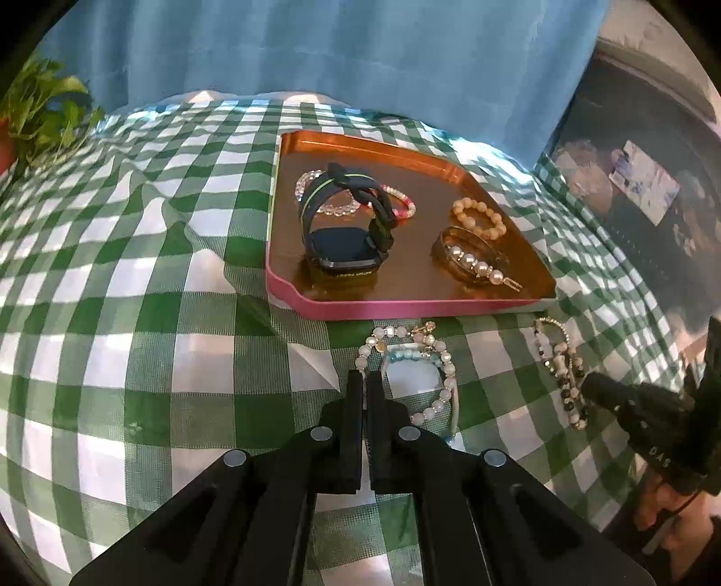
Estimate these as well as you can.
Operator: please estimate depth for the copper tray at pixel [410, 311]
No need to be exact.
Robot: The depth is 0.16 m.
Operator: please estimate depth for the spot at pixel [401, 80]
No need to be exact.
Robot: The depth is 0.35 m.
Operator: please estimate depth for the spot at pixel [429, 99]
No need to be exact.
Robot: The depth is 0.39 m.
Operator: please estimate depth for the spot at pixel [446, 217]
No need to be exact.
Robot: The depth is 0.27 m.
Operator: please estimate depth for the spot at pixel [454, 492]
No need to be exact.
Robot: The depth is 0.05 m.
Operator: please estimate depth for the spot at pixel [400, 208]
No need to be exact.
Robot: The depth is 0.25 m.
